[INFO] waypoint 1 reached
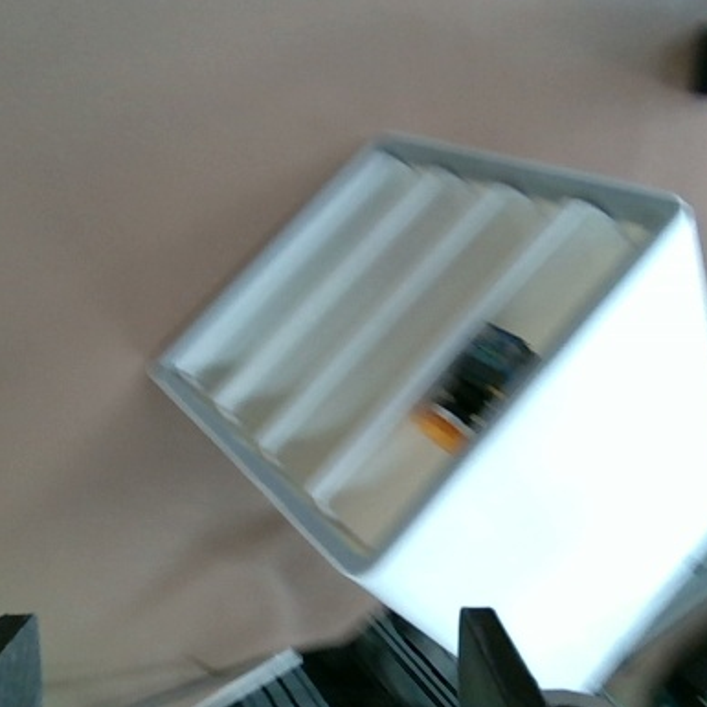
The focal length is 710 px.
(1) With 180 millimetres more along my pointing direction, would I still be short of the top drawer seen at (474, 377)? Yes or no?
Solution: Yes.
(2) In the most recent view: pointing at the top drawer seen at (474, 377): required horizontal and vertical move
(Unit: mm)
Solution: Right by 117 millimetres, up by 28 millimetres.
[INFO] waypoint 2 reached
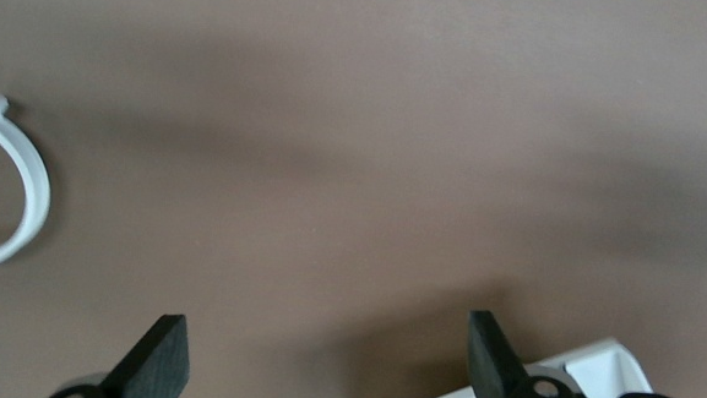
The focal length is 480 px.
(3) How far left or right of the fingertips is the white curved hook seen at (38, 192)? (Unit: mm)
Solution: Left by 289 millimetres.
